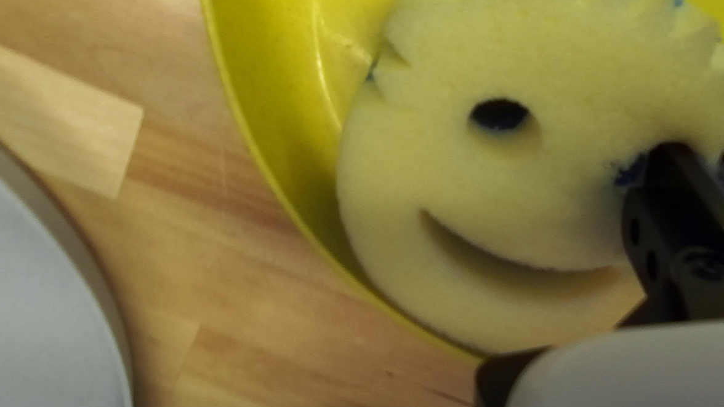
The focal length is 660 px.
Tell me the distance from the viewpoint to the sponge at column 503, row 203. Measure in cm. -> The sponge at column 503, row 203 sits about 15.7 centimetres away.
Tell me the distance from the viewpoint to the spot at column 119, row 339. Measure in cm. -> The spot at column 119, row 339 sits about 21.6 centimetres away.
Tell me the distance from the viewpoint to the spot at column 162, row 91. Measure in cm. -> The spot at column 162, row 91 sits about 19.5 centimetres away.
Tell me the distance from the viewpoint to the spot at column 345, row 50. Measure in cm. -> The spot at column 345, row 50 sits about 17.8 centimetres away.
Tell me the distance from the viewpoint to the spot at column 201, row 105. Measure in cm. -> The spot at column 201, row 105 sits about 19.6 centimetres away.
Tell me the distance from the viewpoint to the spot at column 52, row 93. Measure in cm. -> The spot at column 52, row 93 sits about 19.9 centimetres away.
